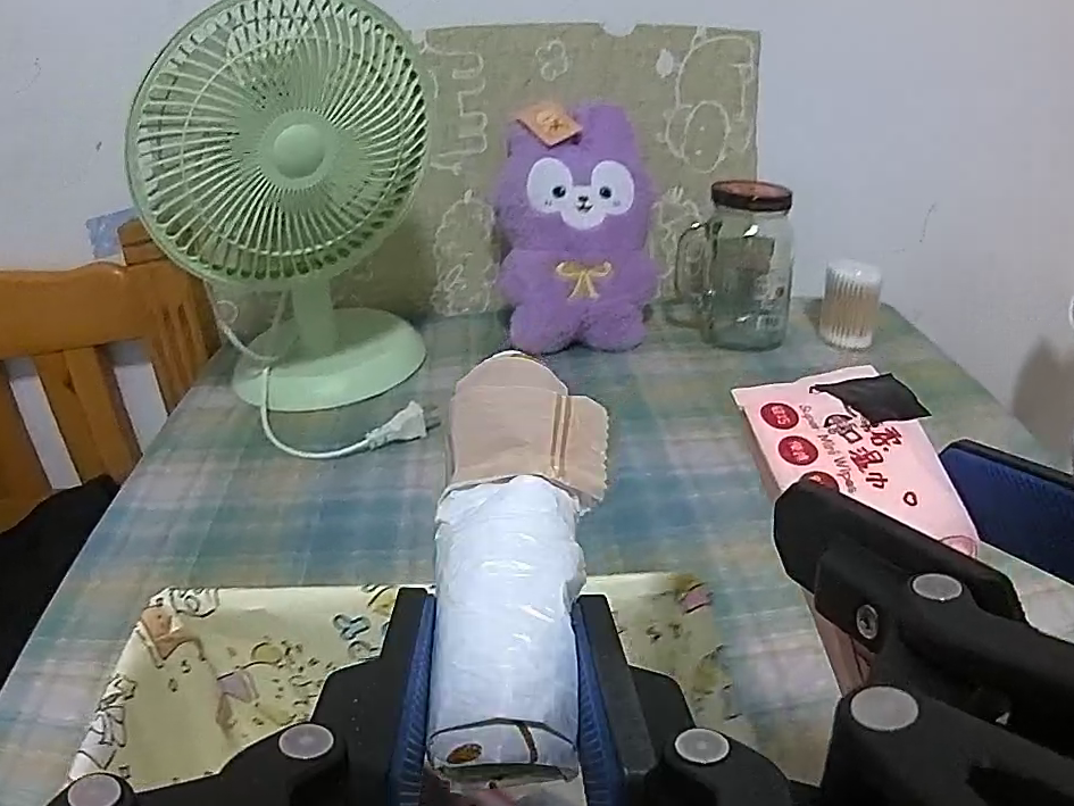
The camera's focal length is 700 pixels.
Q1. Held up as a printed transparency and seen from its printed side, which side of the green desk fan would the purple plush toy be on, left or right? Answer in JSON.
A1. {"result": "right"}

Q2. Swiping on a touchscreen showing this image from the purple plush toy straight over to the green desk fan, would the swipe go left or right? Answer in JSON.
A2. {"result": "left"}

